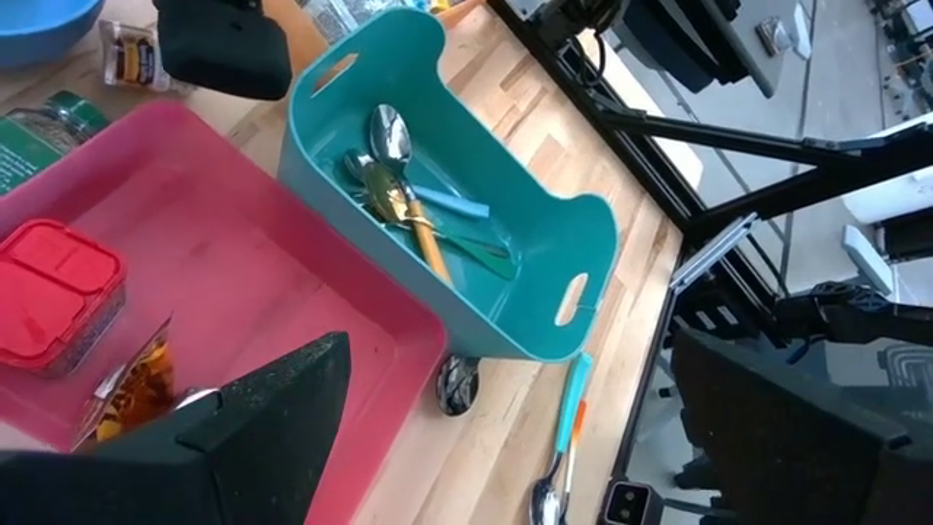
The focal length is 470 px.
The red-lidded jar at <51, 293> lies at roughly 22 cm from the camera.
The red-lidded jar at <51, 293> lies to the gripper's left.
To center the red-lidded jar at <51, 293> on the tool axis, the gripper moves 21 cm to the left and 3 cm down.
